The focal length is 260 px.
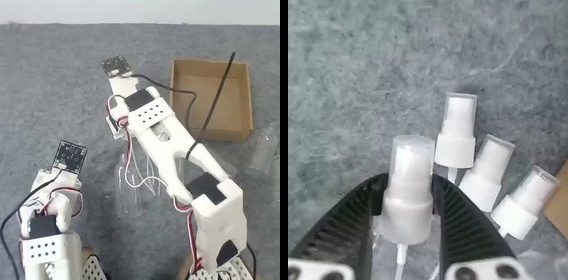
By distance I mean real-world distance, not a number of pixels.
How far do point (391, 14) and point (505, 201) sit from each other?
0.456 ft

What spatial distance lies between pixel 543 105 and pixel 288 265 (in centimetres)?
16.0

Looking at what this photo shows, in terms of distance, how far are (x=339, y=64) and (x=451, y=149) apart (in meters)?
0.089

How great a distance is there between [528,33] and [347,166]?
0.144 metres

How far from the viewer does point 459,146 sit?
0.538 feet

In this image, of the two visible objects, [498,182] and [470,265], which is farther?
[498,182]

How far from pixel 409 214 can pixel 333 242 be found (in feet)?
0.130

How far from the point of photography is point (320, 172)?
17.8 centimetres

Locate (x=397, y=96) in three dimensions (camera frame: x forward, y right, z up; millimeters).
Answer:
(167, -19, 28)

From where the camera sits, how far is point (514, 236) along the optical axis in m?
0.167

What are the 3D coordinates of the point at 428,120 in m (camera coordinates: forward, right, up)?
(0.169, 0.001, 0.013)

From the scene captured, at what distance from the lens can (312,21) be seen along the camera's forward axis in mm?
164

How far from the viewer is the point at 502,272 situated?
75mm

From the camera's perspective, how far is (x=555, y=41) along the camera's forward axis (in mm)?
166

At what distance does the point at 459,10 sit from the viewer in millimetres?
164

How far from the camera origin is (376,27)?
6.49 inches

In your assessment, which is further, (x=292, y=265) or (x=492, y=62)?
(x=492, y=62)

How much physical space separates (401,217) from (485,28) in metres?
0.124

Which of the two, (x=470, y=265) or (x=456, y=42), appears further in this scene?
(x=456, y=42)

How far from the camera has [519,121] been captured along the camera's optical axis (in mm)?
171

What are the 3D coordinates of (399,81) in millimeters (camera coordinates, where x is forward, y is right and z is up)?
(166, -18, 37)
